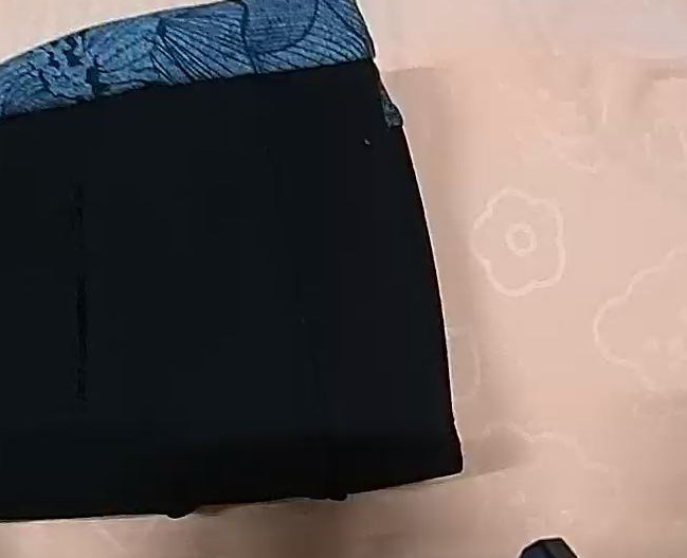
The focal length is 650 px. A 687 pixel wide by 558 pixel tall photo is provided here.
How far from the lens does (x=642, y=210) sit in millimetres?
305

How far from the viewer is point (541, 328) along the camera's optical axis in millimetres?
286

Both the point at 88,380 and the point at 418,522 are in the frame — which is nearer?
the point at 88,380

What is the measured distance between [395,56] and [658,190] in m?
0.152

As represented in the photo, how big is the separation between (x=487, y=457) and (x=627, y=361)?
0.081 metres

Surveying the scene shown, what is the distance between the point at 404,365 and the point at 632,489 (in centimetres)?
14.3

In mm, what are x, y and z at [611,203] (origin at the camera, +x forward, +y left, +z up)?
(305, -132, 39)

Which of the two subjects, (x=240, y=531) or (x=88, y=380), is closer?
(x=88, y=380)

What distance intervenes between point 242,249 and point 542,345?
0.473ft

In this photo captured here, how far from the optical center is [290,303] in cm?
21.3

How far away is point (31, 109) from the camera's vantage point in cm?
23.1

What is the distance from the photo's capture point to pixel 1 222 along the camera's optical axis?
0.713 feet

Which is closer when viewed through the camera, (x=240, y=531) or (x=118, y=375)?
(x=118, y=375)

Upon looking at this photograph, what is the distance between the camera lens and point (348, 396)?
0.205 meters

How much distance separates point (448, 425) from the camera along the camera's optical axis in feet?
0.688

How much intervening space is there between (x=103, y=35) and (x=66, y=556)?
0.223 meters

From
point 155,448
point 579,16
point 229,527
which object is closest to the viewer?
point 155,448

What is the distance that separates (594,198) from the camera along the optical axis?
306mm

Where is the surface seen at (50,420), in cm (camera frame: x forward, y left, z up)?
(19.9, 9.6, -4.6)

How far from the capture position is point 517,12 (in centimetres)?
34.8

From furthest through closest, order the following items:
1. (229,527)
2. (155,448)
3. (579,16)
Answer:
(579,16) > (229,527) > (155,448)

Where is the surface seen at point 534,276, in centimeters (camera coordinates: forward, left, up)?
(29.3, -8.7, 0.2)

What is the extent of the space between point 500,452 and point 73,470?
0.567 ft
